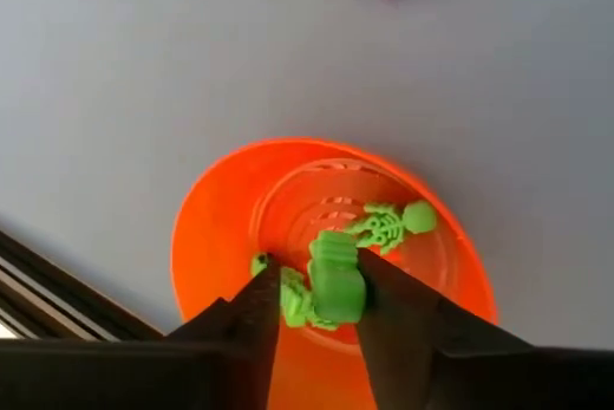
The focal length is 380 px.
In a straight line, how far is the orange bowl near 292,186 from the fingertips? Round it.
approx 6 centimetres

